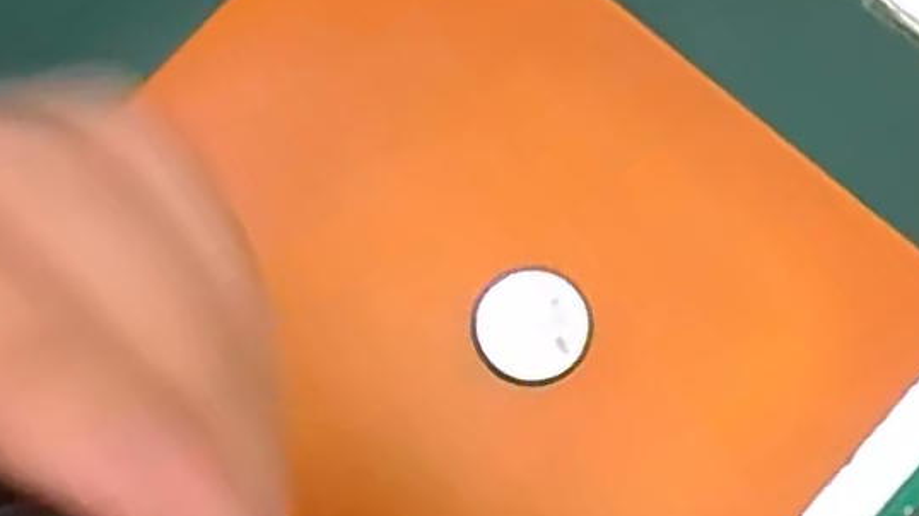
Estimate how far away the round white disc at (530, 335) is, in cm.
29.6
